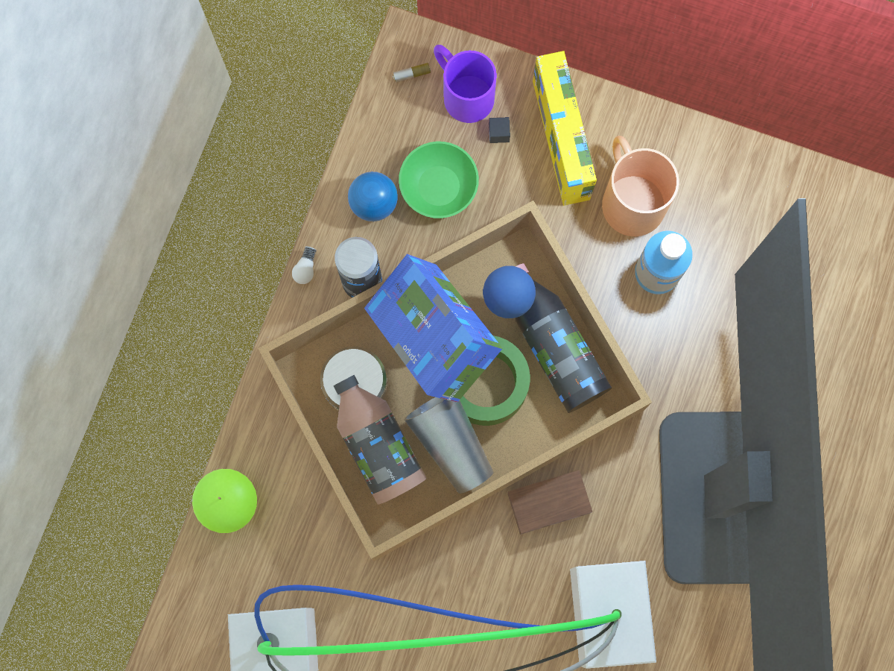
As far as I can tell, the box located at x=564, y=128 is 1.84 meters from the camera.
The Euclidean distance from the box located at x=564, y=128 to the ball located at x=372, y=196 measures 0.26 meters.
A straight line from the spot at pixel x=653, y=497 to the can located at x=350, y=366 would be 0.43 meters long.
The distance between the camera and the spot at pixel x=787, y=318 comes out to 1.49 meters.
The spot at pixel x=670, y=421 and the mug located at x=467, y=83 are 0.53 meters apart.
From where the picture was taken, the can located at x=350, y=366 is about 1.83 meters away.
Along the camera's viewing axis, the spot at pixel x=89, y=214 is 2.11 meters out.
